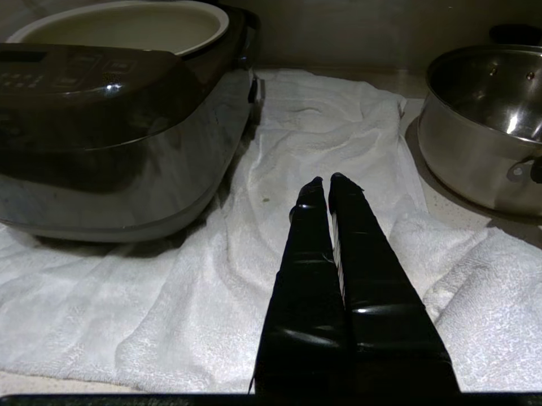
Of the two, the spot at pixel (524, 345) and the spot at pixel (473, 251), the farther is the spot at pixel (473, 251).
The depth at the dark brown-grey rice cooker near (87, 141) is 28 centimeters.
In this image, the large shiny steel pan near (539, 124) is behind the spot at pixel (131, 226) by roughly 12 centimeters.
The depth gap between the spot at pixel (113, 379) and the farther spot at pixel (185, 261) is 7 centimeters.
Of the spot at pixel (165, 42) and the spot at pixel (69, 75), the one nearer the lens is the spot at pixel (69, 75).
